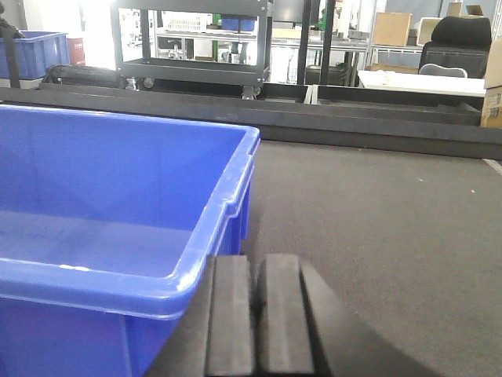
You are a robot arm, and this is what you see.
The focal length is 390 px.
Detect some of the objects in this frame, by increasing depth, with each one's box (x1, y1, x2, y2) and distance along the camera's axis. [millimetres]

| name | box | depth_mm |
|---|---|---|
| blue plastic bin | [0, 105, 259, 377] | 593 |
| cardboard box | [485, 38, 502, 89] | 1100 |
| cardboard box | [481, 86, 502, 128] | 1100 |
| black bag | [43, 65, 128, 89] | 1491 |
| blue plastic bin | [0, 31, 70, 80] | 1586 |

